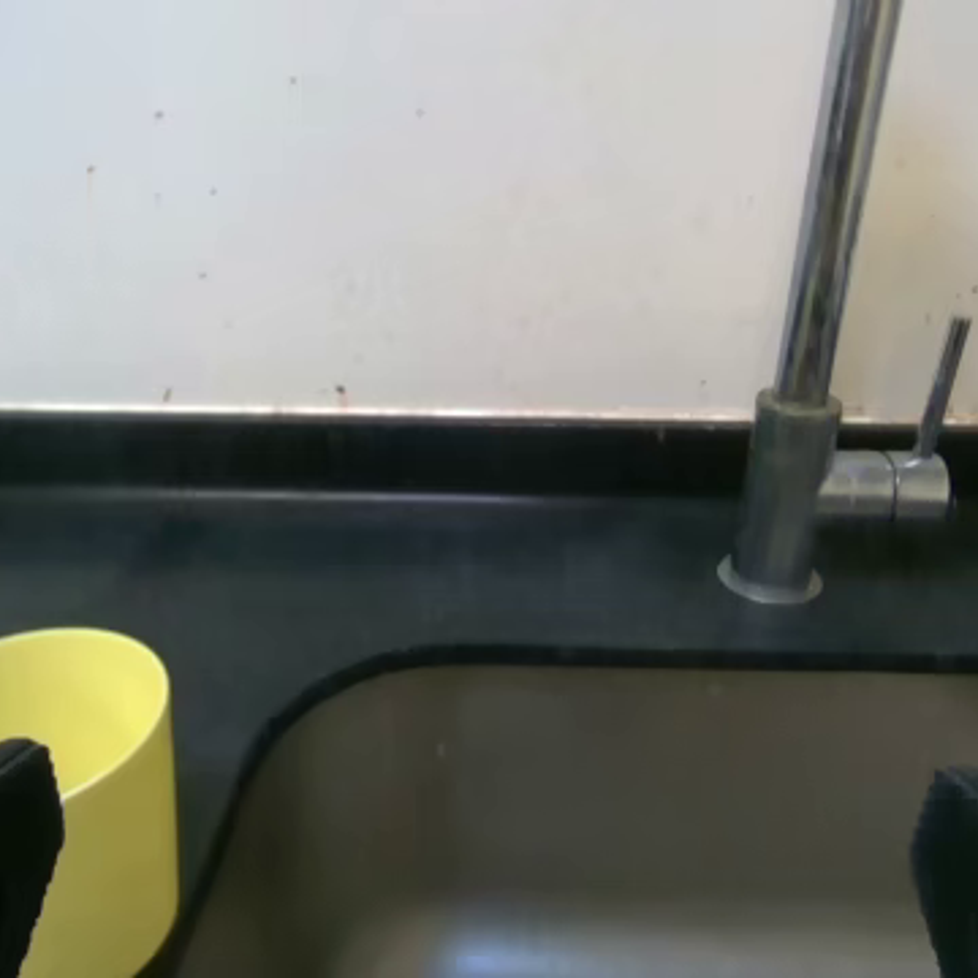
Which direction and how far sideways to align the fingertips with the faucet at pixel (824, 300) in metres? Round it. 0.13m right.
Would the gripper still be short of the faucet at pixel (824, 300) after advancing 0.22m in the direction it points? (Y/N) Y.
